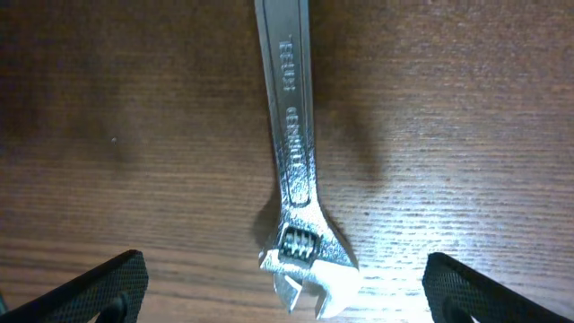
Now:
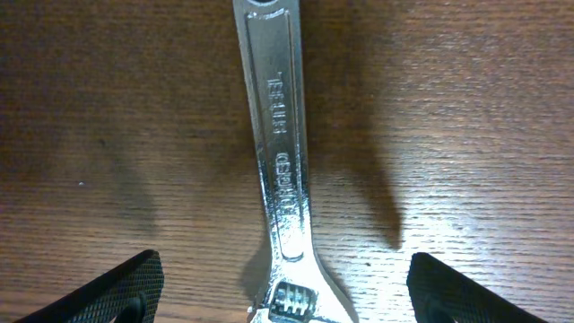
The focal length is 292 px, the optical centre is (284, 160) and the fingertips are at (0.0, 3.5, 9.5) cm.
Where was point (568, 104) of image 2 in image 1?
[542, 65]
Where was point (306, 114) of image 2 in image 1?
[312, 73]
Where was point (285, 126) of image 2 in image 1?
[294, 83]
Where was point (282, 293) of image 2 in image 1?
[289, 238]
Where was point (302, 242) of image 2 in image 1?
[308, 189]
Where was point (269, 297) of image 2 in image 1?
[278, 240]
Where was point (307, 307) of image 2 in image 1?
[312, 250]
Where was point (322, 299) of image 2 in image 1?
[325, 242]
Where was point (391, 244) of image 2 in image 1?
[387, 194]
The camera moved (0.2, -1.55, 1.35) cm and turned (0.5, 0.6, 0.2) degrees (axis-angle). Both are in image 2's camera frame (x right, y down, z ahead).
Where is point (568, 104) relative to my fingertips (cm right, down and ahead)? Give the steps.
Match in image 1: (542, 65)
Lens distortion: small
Without the rotation = (542, 65) rotated by (-0.5, -0.6, -0.2) degrees = (536, 68)
Shift in y = 68 - 104 = -36 px
Pixels from centre = 68 - 160 = -92 px
Depth = (focal length * move down - pixels from centre * move ahead) / shift = (292 * (-1.55) - (-92) * 1.35) / (-36) = (-452.6 - (-124.2)) / (-36) = -328.4 / (-36) = 9.1 cm
Right of the camera = (x - centre x) * depth / focal length = (568 - 284) * 9.1 / 292 = 8.9 cm
Down from the camera = (y - centre y) * depth / focal length = (104 - 160) * 9.1 / 292 = -1.7 cm
Offset = (right, down, depth) - fingertips = (8.9, -1.7, 9.1) - (0.0, 3.5, 9.5) = (8.9, -5.2, -0.4) cm
Between the fingers? no
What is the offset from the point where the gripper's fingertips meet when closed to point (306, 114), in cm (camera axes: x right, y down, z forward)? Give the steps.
Match in image 1: (312, 73)
Lens distortion: small
Without the rotation = (312, 73) rotated by (-0.5, -0.6, -0.2) degrees = (309, 76)
Shift in y = 76 - 114 = -38 px
Pixels from centre = 76 - 160 = -84 px
Depth = (focal length * move down - pixels from centre * move ahead) / shift = (292 * (-1.55) - (-84) * 1.35) / (-38) = (-452.6 - (-113.4)) / (-38) = -339.2 / (-38) = 8.9 cm
Right of the camera = (x - centre x) * depth / focal length = (306 - 284) * 8.9 / 292 = 0.7 cm
Down from the camera = (y - centre y) * depth / focal length = (114 - 160) * 8.9 / 292 = -1.4 cm
Offset = (right, down, depth) - fingertips = (0.7, -1.4, 8.9) - (0.0, 3.5, 9.5) = (0.7, -4.9, -0.6) cm
Between the fingers? no
